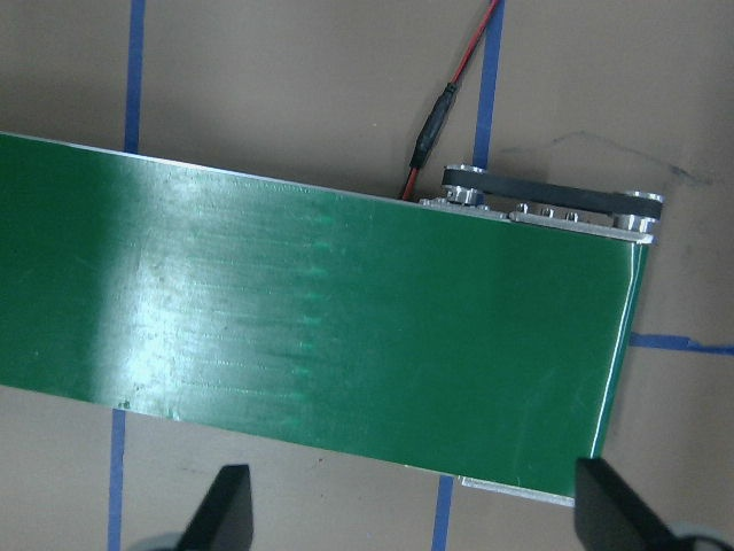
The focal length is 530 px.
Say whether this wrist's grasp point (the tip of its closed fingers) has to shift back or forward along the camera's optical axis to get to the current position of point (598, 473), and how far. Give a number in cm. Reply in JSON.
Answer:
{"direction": "back", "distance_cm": 2.6}

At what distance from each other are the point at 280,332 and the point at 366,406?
67mm

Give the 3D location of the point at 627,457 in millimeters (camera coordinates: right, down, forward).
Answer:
(180, 132, 376)

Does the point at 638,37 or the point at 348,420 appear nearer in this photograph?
the point at 348,420

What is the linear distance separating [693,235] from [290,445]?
12.49 inches

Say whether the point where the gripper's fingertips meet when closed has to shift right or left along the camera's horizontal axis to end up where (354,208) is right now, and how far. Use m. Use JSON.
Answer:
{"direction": "left", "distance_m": 0.022}

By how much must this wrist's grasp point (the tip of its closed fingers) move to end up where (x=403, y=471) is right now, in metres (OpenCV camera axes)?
(0.010, 0.085, 0.226)

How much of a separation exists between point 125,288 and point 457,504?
0.27 m

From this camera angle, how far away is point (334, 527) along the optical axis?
393 mm

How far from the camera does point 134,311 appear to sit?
1.030 feet

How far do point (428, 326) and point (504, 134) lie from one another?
0.15m

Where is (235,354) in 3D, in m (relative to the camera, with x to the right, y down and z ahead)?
(-0.081, 0.048, 0.312)

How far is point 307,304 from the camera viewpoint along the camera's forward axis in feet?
1.01

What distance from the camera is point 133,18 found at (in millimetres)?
363

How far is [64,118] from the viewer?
37.2 centimetres

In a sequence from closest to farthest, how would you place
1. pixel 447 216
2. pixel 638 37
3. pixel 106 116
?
pixel 447 216
pixel 638 37
pixel 106 116

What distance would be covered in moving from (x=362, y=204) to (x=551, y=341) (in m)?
0.13

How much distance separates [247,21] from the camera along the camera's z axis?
1.177 ft

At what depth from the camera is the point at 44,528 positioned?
0.41 metres

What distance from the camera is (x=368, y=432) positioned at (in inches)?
12.24

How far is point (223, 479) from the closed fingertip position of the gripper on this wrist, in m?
0.06

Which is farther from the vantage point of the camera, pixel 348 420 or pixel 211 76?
pixel 211 76

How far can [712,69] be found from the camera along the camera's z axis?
0.35 metres

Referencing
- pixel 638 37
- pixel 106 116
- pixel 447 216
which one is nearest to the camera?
pixel 447 216

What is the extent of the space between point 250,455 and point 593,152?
1.060 feet

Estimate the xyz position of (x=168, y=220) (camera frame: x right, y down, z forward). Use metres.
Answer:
(-0.120, -0.030, 0.308)

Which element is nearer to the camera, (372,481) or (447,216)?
(447,216)
